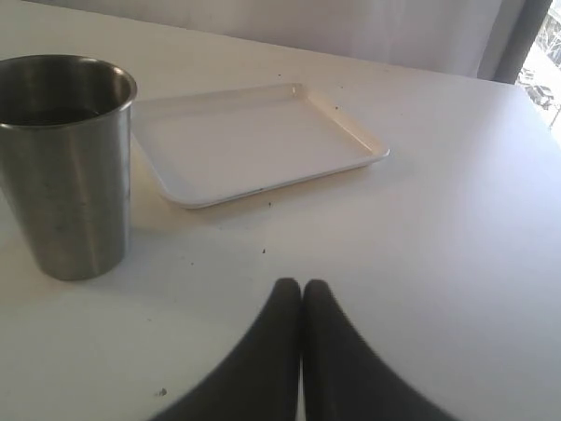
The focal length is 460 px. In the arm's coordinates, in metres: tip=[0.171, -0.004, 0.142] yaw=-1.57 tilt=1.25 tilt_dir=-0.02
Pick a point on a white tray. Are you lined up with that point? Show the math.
White tray: at (253, 140)
Where the gripper would land, going straight down: below the image
Offset right in the image ≈ -0.032 m
Offset up in the image ≈ 0.340 m
Image right, in the arm's axes = (cos(yaw), sin(yaw)) = (cos(-1.57), sin(-1.57)) = (0.001, -1.000)
Image up, in the arm's axes = (-sin(yaw), cos(yaw)) = (1.000, 0.001)
Move = offset right · image right + offset up · image up = -0.032 · (0.001, -1.000) + 0.340 · (1.000, 0.001) = (0.340, 0.032) m
Goal = tip + move = (0.171, -0.004) + (0.340, 0.032) = (0.511, 0.028) m
Distance to move = √(0.340² + 0.032²) = 0.342 m
Lined up (within 0.02 m)? 0.342 ≥ 0.02, so no
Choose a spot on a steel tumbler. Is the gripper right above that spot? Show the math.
Steel tumbler: at (65, 168)
Where the gripper would land, going straight down: below the image
Offset right in the image ≈ -0.118 m
Offset up in the image ≈ 0.126 m
Image right, in the arm's axes = (cos(yaw), sin(yaw)) = (cos(-1.57), sin(-1.57)) = (0.001, -1.000)
Image up, in the arm's axes = (-sin(yaw), cos(yaw)) = (1.000, 0.001)
Move = offset right · image right + offset up · image up = -0.118 · (0.001, -1.000) + 0.126 · (1.000, 0.001) = (0.126, 0.118) m
Goal = tip + move = (0.171, -0.004) + (0.126, 0.118) = (0.297, 0.114) m
Distance to move = √(0.126² + 0.118²) = 0.173 m
Lined up (within 0.02 m)? 0.173 ≥ 0.02, so no
